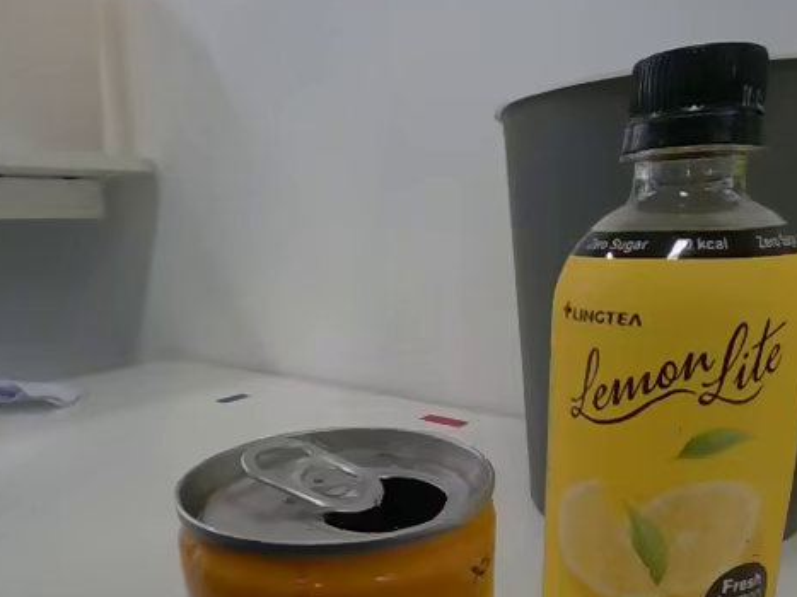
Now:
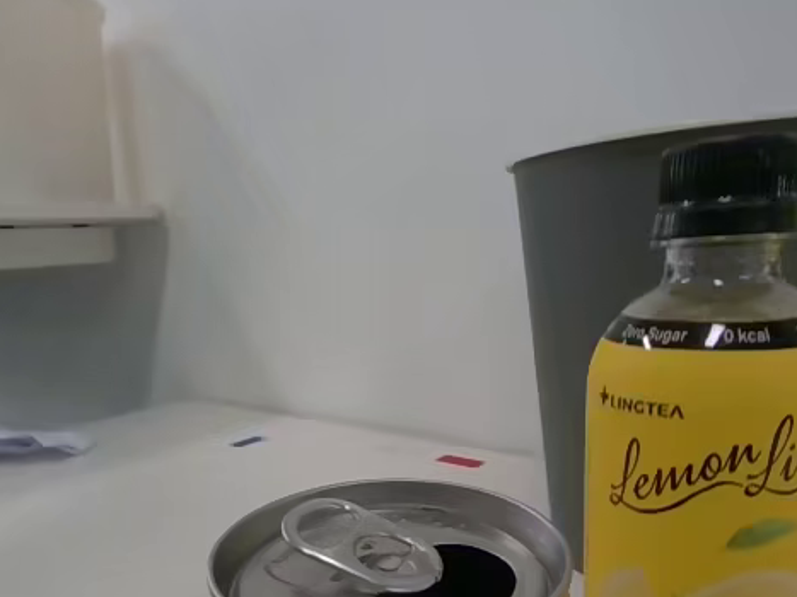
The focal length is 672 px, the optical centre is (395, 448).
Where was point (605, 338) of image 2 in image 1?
[572, 255]
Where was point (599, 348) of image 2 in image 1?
[567, 266]
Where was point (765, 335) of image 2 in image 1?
[723, 243]
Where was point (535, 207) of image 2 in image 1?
[521, 153]
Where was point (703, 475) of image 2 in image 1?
[659, 383]
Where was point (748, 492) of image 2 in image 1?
[702, 400]
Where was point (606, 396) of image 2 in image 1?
[569, 309]
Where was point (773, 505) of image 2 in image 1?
[726, 414]
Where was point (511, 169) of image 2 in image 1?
[500, 117]
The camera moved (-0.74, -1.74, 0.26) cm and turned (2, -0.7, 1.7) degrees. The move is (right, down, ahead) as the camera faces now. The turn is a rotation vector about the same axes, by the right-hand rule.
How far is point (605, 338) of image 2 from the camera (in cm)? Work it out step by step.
In image 1: (572, 255)
Lens distortion: small
With the camera's turn undone = (572, 255) rotated by (-2, 0.7, -1.7) degrees = (574, 274)
Shift in y = 274 − 338 = -64 px
Pixels from centre = 274 − 448 = -174 px
Depth = (focal length × move down − pixels from centre × move ahead) / shift = (672 × (-1.74) − (-174) × 0.26) / (-64) = (-1169.28 − (-45.24)) / (-64) = -1124.04 / (-64) = 17.6 cm
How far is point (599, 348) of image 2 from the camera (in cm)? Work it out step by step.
In image 1: (567, 266)
Lens distortion: small
With the camera's turn undone = (567, 266) rotated by (-2, 0.7, -1.7) degrees = (569, 285)
Shift in y = 285 − 348 = -63 px
Pixels from centre = 285 − 448 = -163 px
Depth = (focal length × move down − pixels from centre × move ahead) / shift = (672 × (-1.74) − (-163) × 0.26) / (-63) = (-1169.28 − (-42.38)) / (-63) = -1126.9 / (-63) = 17.9 cm
